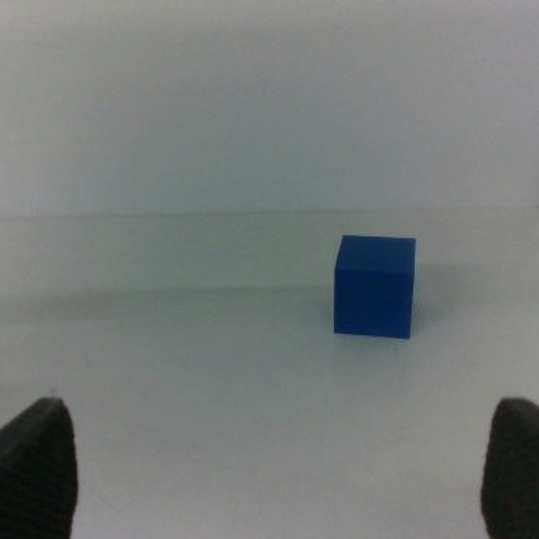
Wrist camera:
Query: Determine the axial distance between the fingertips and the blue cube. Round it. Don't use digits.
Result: Twelve inches.
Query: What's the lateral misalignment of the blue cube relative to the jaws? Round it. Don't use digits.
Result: Right: three inches.
